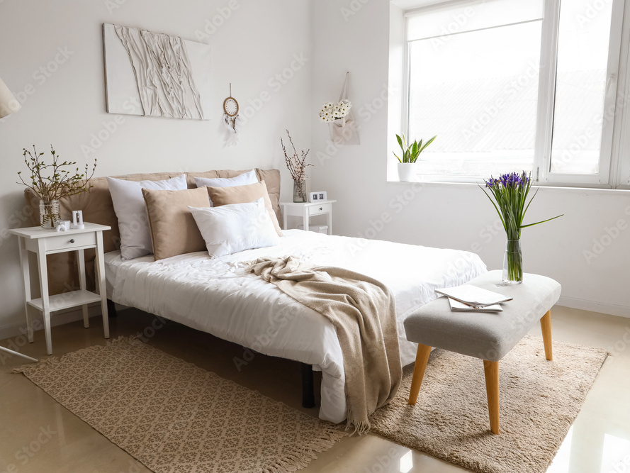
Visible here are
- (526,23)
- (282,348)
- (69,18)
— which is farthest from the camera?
(526,23)

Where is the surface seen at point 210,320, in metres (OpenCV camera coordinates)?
(-0.54, 0.43, 2.47)

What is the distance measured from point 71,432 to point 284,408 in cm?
91

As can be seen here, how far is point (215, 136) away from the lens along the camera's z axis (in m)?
4.12

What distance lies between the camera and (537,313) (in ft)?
7.37

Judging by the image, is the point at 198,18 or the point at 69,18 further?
the point at 198,18

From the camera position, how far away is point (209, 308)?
97.3 inches

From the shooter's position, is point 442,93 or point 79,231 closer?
point 79,231

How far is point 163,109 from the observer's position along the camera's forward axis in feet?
12.1

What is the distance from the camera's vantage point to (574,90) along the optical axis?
12.0ft

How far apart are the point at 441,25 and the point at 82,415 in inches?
163

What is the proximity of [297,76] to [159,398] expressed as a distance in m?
3.52

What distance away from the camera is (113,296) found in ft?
10.1

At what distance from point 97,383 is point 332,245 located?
1.73 m

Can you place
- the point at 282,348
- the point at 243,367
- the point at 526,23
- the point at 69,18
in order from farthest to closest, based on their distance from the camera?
the point at 526,23 > the point at 69,18 > the point at 243,367 > the point at 282,348

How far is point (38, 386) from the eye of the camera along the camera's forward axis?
8.00ft

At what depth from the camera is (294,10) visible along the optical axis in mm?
4701

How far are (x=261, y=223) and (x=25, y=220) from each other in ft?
4.98

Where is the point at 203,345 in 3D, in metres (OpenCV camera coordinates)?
(-0.69, 0.67, 2.97)

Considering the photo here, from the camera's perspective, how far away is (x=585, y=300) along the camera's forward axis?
3.61 metres

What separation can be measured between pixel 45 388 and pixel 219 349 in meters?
0.93

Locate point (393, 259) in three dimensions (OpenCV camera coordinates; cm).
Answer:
(49, 14, 299)

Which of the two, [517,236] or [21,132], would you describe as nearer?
[517,236]
